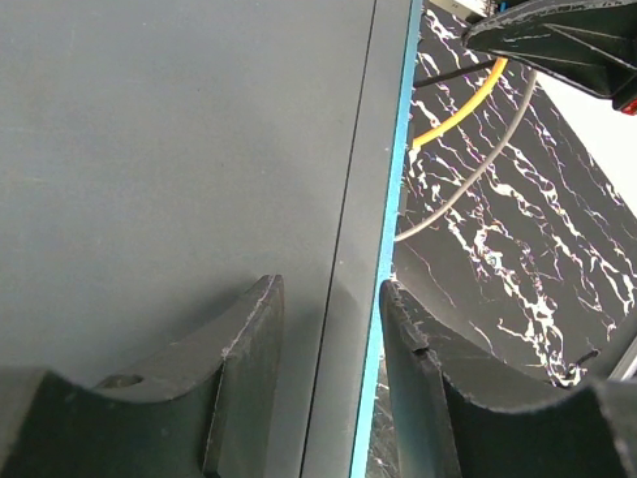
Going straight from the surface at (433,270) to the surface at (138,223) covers 449mm.
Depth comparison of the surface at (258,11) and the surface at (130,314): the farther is the surface at (258,11).
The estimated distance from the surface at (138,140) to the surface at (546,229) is 594mm.
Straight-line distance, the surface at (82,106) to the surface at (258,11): 71mm.
